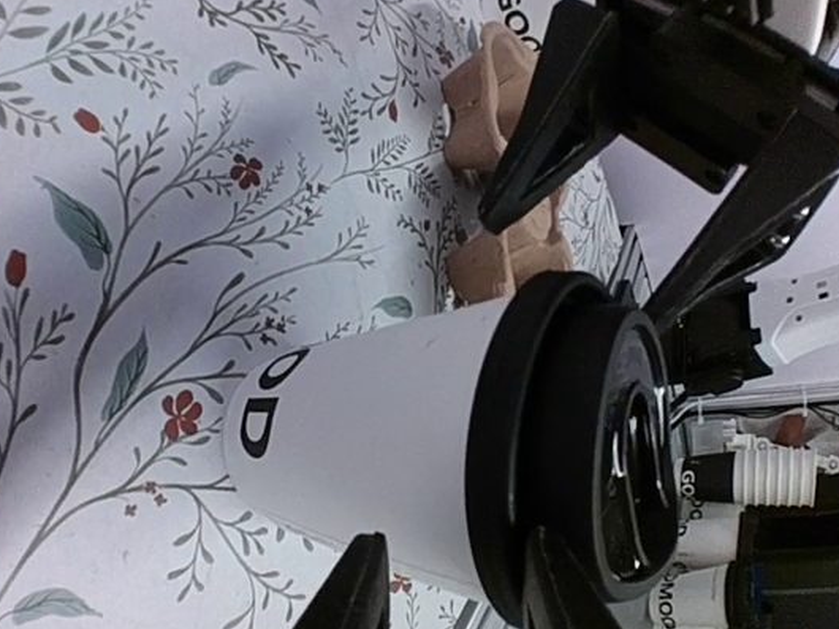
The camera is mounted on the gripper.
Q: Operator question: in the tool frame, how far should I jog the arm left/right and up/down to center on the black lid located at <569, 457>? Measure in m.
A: right: 0.020 m / up: 0.020 m
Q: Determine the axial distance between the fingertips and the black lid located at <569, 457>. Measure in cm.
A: 0.6 cm
